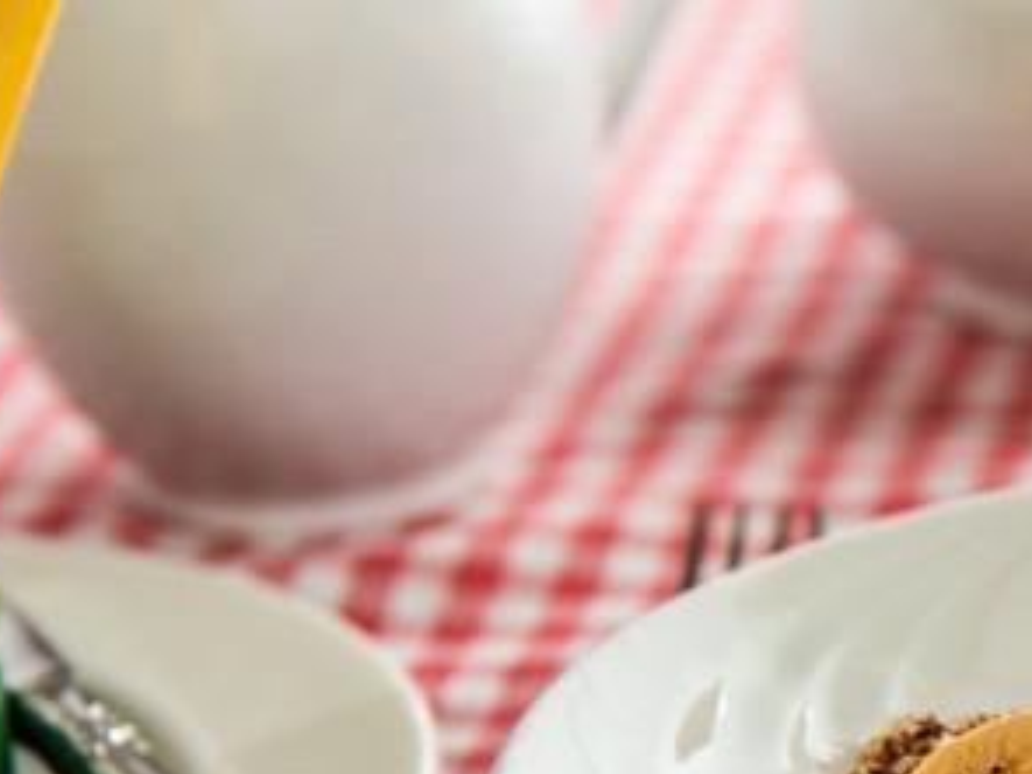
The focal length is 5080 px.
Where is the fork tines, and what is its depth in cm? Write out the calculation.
Position in the image: (743, 534)
Opposite edges: (683, 551), (823, 513)
Size in the image = sqrt((823 - 683)^2 + (551 - 513)^2) = 145 px
Real size ≈ 2.4 cm
Distance = focal length * real size / size in the image = 5080 * 2.4 / 145 = 84.1 cm
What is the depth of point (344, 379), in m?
0.871
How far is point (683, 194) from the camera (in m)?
1.063
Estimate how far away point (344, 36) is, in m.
0.837
